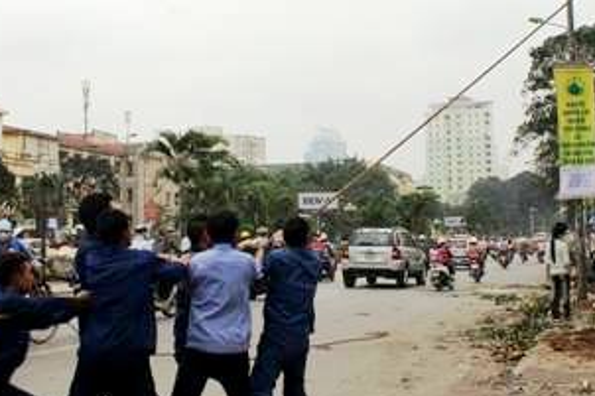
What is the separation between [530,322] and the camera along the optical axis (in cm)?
1770

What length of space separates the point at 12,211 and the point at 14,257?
68.9 meters

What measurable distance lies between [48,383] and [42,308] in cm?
507

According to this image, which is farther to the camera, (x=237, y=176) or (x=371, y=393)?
(x=237, y=176)

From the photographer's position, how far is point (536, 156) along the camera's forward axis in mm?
41528

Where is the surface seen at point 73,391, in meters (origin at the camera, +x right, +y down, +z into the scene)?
(-1.37, 1.17, 6.50)

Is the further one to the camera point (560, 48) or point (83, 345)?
point (560, 48)

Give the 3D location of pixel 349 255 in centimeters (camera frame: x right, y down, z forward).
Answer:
(154, 168, 3166)

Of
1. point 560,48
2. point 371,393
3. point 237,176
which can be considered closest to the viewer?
point 371,393

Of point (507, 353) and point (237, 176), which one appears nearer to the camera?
point (507, 353)

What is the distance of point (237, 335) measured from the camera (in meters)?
6.92

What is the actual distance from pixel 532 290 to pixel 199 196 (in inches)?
790

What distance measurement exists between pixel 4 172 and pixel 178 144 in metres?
30.8

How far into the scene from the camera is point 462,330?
17297mm

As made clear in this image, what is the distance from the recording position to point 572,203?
23.3 meters

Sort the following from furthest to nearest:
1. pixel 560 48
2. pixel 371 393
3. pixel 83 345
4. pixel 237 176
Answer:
pixel 237 176, pixel 560 48, pixel 371 393, pixel 83 345

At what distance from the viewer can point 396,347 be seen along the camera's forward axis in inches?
576

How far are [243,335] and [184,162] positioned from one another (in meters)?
37.8

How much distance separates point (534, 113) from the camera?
40.5 m

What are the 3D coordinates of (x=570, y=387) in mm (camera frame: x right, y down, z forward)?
(2594, 1792, 10339)

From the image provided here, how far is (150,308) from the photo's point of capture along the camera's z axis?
6.54 meters

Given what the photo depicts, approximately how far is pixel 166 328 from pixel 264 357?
34.5 feet

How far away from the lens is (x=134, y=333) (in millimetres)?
6424
